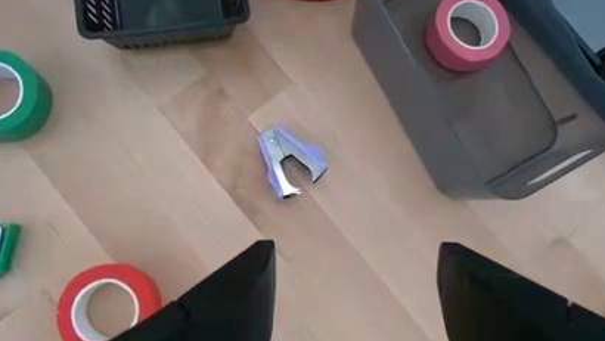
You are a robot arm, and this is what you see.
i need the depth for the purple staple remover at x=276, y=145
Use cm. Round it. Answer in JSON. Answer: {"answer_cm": 36}
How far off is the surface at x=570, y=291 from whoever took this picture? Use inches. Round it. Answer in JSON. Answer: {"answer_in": 15}
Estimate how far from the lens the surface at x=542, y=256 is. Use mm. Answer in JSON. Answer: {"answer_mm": 380}
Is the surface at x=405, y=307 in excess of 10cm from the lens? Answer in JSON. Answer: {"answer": true}
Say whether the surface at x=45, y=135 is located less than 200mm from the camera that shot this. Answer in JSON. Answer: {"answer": false}
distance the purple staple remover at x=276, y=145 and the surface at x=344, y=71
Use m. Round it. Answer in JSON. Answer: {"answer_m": 0.09}
